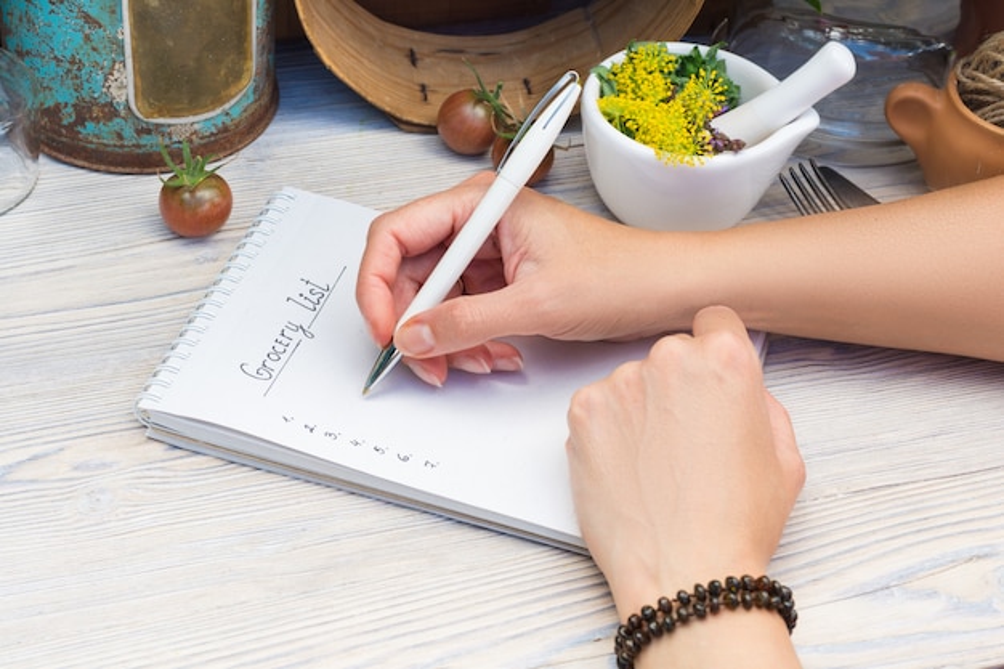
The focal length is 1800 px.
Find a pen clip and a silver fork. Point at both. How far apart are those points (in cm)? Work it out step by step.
Pen clip: pixel (539, 111), depth ≈ 65.6 cm
Silver fork: pixel (810, 190), depth ≈ 76.5 cm
Difference across the image ≈ 11.9 cm
Depth difference = 76.5 - 65.6 = 10.9 cm
Total distance = √(difference across the image² + depth difference²) = √(11.9² + 10.9²) = 16.1 cm
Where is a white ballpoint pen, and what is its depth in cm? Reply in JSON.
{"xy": [491, 206], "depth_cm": 65.0}
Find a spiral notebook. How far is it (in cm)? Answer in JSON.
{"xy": [319, 366], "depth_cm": 66.6}
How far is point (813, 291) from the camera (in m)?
0.683
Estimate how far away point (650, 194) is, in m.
0.726
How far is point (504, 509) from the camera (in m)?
0.624
